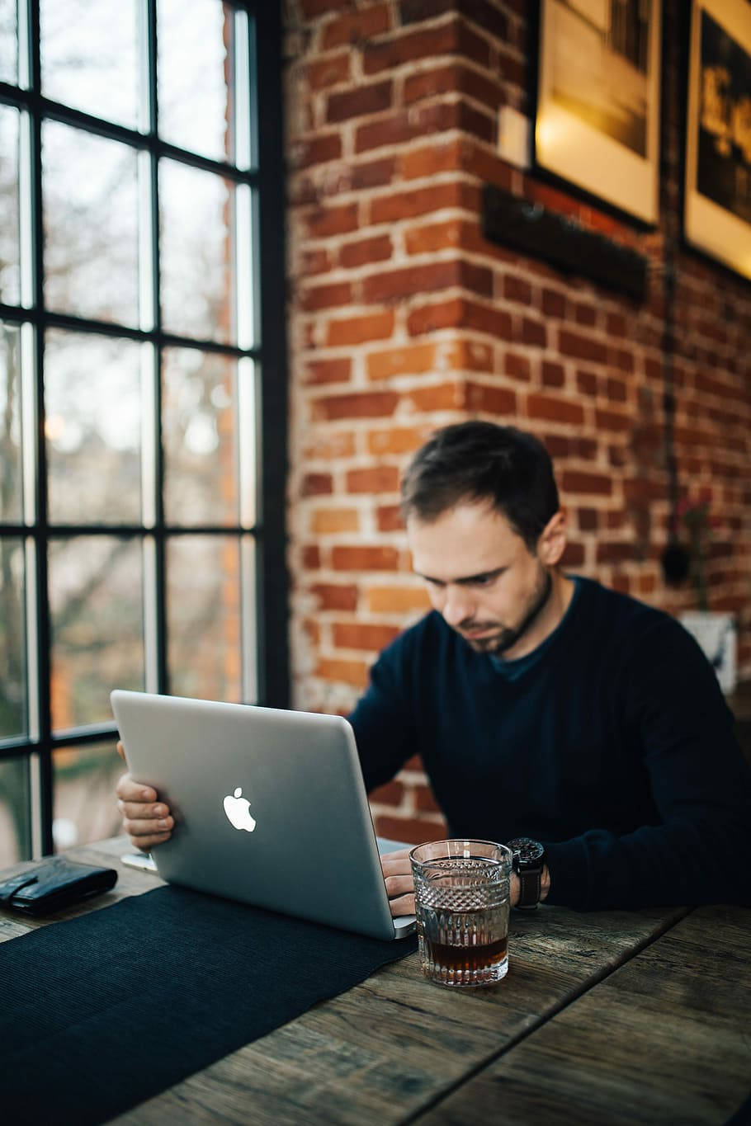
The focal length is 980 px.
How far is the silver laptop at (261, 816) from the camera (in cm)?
108.5
